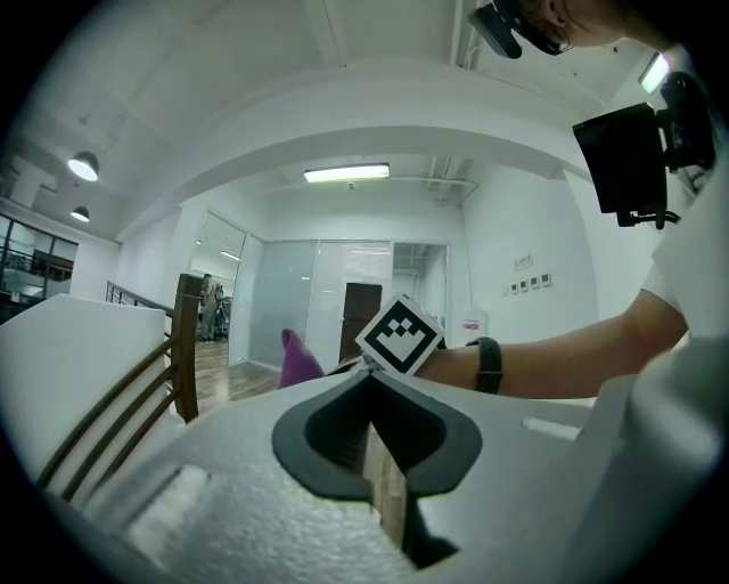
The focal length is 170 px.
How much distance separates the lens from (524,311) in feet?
3.759

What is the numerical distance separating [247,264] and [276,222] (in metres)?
0.983

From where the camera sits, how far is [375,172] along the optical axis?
6.384 ft

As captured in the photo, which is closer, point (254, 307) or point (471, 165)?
point (471, 165)

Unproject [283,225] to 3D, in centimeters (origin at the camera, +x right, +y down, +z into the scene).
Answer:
(-162.5, -120.2, 303.6)

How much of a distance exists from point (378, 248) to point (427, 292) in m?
1.143

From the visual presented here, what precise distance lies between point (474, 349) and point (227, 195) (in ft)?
10.943

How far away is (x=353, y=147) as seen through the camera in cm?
88.7

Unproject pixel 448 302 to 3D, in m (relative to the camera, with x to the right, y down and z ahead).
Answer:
(1.167, 0.221, 2.355)

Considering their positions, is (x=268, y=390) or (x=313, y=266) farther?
(x=313, y=266)

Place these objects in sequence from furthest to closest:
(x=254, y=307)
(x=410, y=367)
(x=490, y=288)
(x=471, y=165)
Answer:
(x=254, y=307), (x=471, y=165), (x=490, y=288), (x=410, y=367)

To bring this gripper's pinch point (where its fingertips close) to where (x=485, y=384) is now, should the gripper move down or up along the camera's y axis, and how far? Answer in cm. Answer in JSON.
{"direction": "down", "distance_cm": 4.0}

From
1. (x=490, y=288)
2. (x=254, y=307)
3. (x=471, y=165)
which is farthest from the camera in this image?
(x=254, y=307)

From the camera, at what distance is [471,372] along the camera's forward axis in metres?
0.140

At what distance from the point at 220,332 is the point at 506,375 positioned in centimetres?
528.2

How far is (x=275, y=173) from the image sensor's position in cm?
264.4

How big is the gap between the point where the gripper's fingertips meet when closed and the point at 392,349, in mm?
47

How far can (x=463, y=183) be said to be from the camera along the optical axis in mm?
1940

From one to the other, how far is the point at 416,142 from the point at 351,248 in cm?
206.0

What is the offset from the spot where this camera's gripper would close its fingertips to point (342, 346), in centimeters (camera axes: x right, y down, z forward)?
(-10.7, 17.8, 54.7)

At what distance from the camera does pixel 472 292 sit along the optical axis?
7.104ft

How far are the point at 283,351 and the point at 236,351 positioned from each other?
2.786 feet

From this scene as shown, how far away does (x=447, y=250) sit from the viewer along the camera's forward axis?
8.201ft

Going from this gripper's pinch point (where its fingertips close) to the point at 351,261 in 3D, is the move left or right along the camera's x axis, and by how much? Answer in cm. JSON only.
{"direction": "left", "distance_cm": 26.4}

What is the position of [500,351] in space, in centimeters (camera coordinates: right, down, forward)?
(13.3, 6.4, 14.1)

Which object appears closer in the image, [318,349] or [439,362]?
[439,362]

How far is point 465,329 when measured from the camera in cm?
180.0
